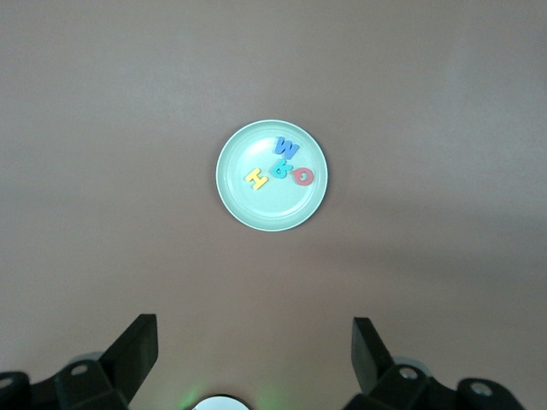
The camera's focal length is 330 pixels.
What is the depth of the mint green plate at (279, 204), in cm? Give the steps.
Actual size ~ 19.9 cm
Edge pixels: (271, 120), (271, 231)
Size in the image = 231 - 120 = 111 px
Distance from the camera = focal length * actual size / size in the image = 330 * 19.9 / 111 = 59.2 cm
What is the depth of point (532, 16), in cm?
54.7
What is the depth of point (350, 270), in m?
0.643
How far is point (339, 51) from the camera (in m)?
0.571
